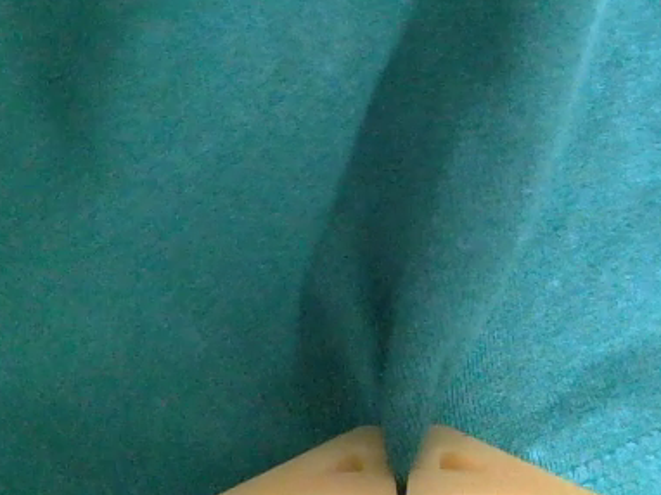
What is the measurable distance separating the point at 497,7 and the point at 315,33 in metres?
0.025

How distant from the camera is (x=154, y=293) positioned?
9.7 cm

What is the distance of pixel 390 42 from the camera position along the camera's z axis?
9.3 cm

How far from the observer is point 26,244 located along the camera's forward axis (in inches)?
3.67

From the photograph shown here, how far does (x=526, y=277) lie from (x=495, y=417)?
0.021 metres

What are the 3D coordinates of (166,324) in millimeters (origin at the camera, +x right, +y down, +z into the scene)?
(-23, 11, 98)

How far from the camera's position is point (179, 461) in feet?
0.329

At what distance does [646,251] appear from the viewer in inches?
3.92

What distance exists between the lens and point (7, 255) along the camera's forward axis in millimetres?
93

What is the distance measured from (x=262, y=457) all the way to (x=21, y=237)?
0.148 feet

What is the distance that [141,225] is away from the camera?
94 mm

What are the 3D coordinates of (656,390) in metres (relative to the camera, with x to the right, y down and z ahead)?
(0.051, 0.022, 0.102)

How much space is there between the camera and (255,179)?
9.5 centimetres

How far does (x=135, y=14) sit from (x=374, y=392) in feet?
0.196

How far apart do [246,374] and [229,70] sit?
0.142 feet

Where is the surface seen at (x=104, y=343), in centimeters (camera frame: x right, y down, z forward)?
(-3.1, 1.3, 9.7)

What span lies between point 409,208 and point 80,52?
4.8cm

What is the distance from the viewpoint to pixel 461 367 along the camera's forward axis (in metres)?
0.097
